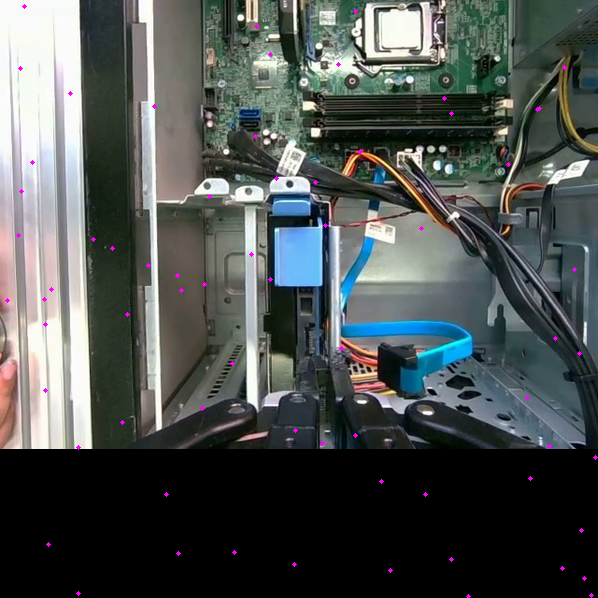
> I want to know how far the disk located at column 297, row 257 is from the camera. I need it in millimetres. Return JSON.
{"result_mm": 163}
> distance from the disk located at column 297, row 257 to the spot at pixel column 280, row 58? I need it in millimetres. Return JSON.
{"result_mm": 203}
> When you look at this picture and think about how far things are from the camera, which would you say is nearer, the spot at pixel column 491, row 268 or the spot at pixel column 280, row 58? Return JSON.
{"result": "spot at pixel column 491, row 268"}
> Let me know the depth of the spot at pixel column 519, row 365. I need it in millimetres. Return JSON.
{"result_mm": 285}
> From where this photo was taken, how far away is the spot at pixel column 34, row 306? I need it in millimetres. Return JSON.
{"result_mm": 329}
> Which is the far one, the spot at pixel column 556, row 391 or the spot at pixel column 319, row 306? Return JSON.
{"result": "spot at pixel column 556, row 391"}
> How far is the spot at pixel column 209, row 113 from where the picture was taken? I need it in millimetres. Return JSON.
{"result_mm": 293}
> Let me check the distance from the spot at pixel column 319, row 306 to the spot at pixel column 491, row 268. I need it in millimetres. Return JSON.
{"result_mm": 125}
